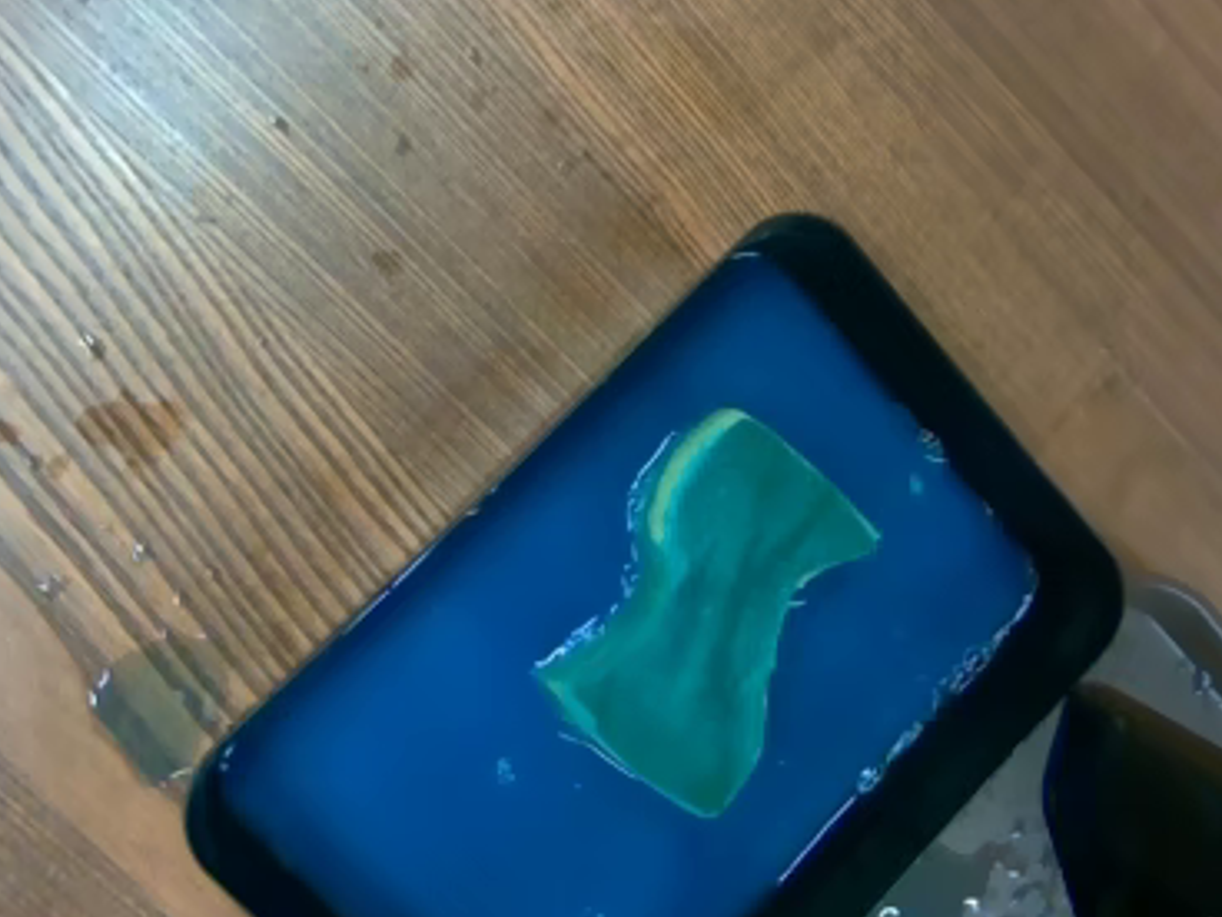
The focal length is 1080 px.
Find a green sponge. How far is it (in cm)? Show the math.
Pixel: (715, 593)
Edge pixels: (617, 765), (792, 448)
Size in the image = sqrt((792 - 617)**2 + (765 - 448)**2) = 362 px
Real size ~ 11.9 cm
Distance from the camera = focal length * real size / size in the image = 1080 * 11.9 / 362 = 35.5 cm
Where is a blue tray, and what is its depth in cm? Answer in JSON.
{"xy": [821, 254], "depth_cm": 35.5}
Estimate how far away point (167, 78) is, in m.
0.342
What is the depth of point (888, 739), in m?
0.376
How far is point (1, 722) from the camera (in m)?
0.329
